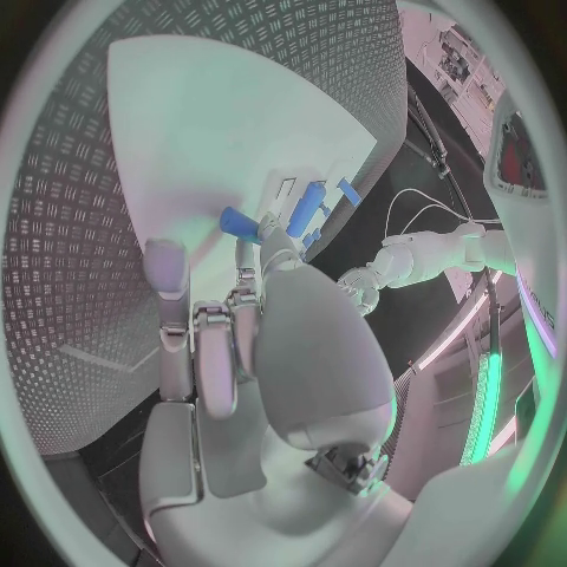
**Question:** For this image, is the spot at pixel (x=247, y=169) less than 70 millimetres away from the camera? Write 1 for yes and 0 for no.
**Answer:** 0

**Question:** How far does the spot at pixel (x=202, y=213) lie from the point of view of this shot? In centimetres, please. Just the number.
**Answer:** 10.3

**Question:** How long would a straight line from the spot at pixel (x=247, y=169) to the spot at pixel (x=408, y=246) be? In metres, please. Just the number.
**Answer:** 0.431

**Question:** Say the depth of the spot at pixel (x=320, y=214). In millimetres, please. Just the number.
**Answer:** 292

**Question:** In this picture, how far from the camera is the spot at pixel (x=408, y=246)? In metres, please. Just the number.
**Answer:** 0.331

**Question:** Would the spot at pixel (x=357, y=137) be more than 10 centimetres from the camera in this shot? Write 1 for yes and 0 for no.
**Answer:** 1

